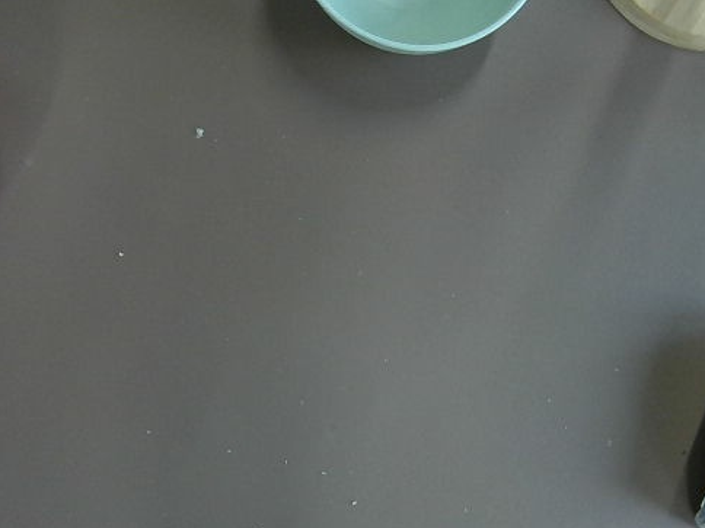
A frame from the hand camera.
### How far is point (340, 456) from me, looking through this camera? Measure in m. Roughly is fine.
0.39 metres

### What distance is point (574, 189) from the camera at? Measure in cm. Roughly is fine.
39 centimetres

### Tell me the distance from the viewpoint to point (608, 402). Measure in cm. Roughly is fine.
40 centimetres

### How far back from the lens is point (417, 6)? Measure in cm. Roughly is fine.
38 centimetres

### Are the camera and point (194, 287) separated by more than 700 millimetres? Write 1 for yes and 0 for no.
0

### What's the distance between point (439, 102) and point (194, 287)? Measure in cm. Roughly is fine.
18 centimetres

